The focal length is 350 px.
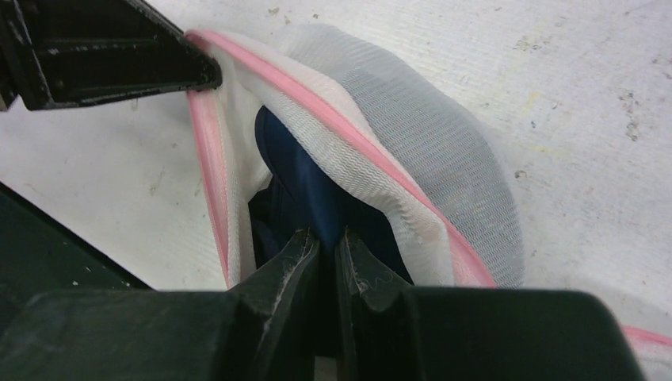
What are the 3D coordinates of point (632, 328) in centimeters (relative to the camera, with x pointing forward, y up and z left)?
(17.7, -7.2, -15.6)

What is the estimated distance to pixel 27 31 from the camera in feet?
0.430

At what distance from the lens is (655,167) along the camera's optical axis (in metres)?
0.185

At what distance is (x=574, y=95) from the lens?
199mm

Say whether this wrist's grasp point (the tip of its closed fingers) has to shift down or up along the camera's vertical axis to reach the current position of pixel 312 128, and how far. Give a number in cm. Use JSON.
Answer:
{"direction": "up", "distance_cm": 4.1}

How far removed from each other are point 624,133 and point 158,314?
24.4 cm

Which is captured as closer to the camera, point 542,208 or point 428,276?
point 428,276

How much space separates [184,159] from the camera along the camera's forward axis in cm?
24.8

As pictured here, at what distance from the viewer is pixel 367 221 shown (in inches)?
5.36

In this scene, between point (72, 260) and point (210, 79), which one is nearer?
point (210, 79)

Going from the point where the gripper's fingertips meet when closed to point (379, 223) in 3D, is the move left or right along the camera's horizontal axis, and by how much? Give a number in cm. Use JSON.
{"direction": "right", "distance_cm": 2.1}

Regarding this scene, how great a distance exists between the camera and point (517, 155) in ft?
0.659

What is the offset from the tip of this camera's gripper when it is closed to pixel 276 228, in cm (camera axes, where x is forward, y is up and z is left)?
(1.2, 0.0, 2.3)

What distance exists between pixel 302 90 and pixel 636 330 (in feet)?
0.679

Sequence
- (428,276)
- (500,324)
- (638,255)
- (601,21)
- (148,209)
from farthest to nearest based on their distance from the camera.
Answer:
1. (148,209)
2. (601,21)
3. (638,255)
4. (428,276)
5. (500,324)

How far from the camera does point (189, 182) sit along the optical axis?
0.244m

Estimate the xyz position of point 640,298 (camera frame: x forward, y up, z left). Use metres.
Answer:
(0.178, -0.057, -0.161)

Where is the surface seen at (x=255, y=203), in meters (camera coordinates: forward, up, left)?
(0.180, -0.007, 0.041)

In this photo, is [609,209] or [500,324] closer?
[500,324]

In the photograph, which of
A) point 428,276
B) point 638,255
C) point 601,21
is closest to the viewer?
point 428,276

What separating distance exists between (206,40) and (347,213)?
0.409 ft

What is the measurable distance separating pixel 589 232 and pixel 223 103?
21.4cm

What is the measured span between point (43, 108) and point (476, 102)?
22.3 cm

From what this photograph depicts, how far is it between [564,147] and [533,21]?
0.081 meters

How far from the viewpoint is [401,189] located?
11.6cm

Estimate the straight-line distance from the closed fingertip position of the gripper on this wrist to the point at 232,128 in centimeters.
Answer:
8.2

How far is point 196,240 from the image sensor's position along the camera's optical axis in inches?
9.31
